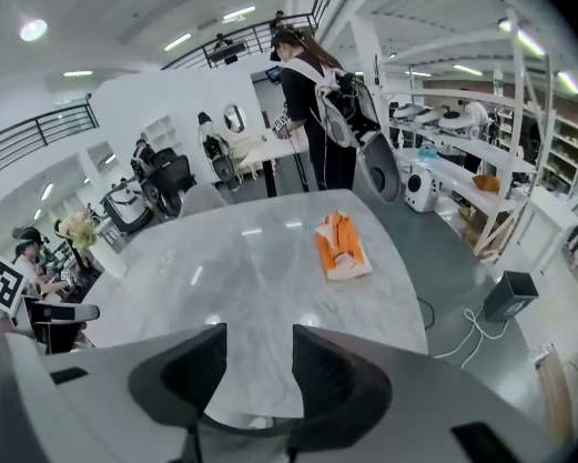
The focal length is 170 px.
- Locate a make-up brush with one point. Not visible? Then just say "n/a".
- n/a
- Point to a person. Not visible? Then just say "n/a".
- (311, 101)
